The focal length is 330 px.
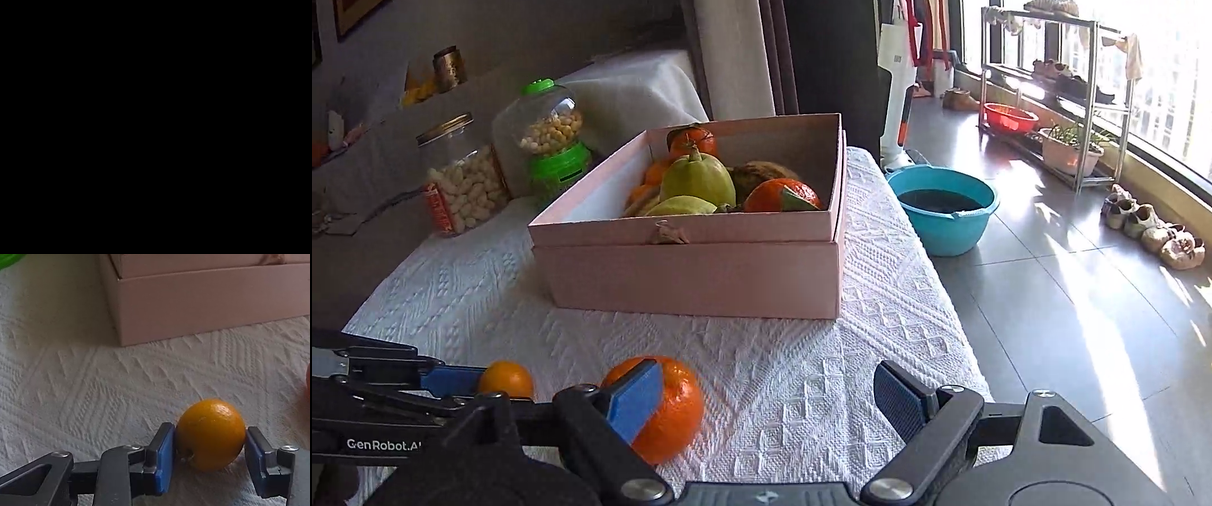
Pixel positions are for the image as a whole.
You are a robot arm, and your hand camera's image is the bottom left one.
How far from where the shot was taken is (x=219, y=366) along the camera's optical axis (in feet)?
0.680

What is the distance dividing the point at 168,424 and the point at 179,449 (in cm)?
1.3

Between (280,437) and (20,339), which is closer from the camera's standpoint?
(280,437)

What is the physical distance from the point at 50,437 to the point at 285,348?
6.52 inches

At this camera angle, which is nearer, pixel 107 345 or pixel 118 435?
pixel 118 435

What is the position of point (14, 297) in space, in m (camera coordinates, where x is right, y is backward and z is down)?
(-0.122, -0.257, -0.067)

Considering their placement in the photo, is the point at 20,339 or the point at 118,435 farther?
the point at 20,339

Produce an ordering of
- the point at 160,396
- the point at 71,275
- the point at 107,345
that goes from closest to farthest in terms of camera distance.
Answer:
the point at 160,396 < the point at 107,345 < the point at 71,275

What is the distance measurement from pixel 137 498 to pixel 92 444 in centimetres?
3.8

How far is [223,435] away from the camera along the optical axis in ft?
0.424

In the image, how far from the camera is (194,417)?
134 mm

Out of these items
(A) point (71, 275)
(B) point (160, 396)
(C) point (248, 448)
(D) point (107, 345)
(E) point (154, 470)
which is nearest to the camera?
(E) point (154, 470)

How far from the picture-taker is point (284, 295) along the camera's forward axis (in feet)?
0.734

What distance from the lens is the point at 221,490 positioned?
15.0cm

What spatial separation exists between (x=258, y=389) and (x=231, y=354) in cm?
3.3

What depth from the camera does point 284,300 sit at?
228 mm

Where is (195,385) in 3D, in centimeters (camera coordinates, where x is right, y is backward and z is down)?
(2.4, -19.6, 0.4)

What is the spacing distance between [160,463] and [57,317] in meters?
0.168

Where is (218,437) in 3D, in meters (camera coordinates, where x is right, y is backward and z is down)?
(0.025, -0.129, 0.023)

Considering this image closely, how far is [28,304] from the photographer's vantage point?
0.819 feet

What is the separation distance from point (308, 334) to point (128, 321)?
138mm

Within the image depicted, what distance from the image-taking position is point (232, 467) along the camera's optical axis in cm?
15.8

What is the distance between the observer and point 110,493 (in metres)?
0.080
